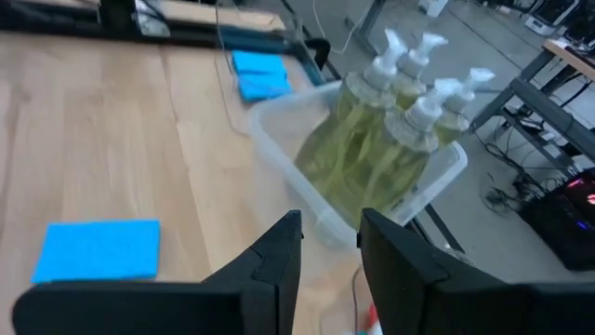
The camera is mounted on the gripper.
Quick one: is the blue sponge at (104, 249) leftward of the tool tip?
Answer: yes
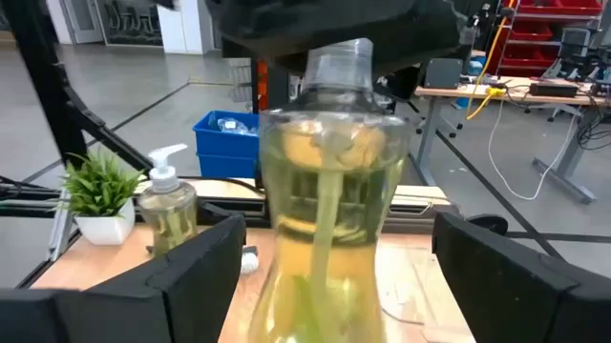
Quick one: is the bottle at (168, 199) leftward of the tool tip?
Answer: yes
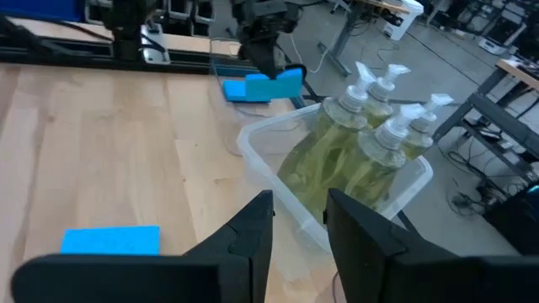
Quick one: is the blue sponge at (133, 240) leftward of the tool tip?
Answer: yes
